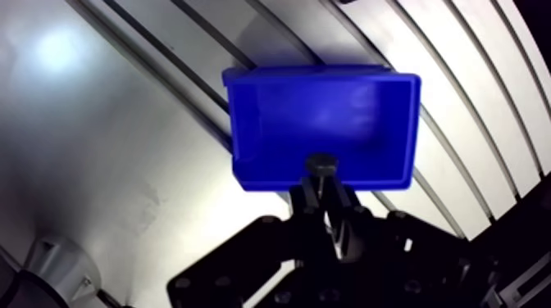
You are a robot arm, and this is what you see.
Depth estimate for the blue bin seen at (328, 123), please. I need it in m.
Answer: 0.321 metres.
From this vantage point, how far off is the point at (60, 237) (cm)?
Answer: 42.9 centimetres.
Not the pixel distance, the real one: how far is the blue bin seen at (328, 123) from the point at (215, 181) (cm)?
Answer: 14.3 centimetres.
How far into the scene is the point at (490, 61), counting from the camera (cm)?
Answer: 27.0 centimetres.
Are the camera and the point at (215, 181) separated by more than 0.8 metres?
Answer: No.
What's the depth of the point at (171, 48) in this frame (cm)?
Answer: 30.8 centimetres.
